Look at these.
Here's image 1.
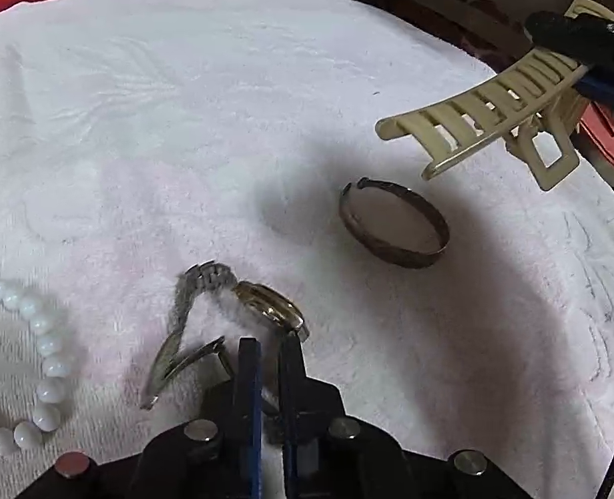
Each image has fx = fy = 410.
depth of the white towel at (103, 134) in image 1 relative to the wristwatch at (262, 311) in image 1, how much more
Looks like 5.6 centimetres.

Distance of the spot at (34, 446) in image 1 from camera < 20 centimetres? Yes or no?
Yes

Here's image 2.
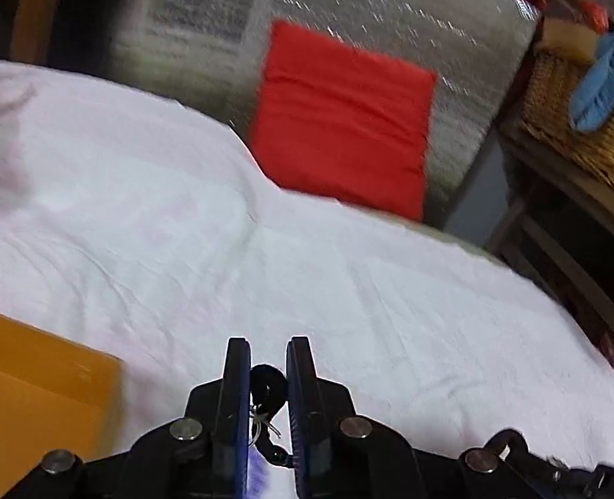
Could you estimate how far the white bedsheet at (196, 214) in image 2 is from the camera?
47.0 centimetres.

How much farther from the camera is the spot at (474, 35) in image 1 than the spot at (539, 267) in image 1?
The spot at (474, 35) in image 1 is 43.3 centimetres farther back.

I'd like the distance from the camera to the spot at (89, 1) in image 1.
It's roughly 38.1 centimetres from the lens.

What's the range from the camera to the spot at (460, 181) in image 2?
That's 108.8 centimetres.

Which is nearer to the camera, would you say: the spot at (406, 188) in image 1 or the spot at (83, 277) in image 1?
That's the spot at (83, 277) in image 1.

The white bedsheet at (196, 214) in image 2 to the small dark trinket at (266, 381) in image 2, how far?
I get 38.8 centimetres.

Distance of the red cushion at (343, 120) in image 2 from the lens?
Roughly 80.4 centimetres from the viewpoint.

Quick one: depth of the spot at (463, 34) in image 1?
Looks like 70.8 centimetres.

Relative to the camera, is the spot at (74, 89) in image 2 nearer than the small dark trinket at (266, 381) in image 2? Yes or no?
No

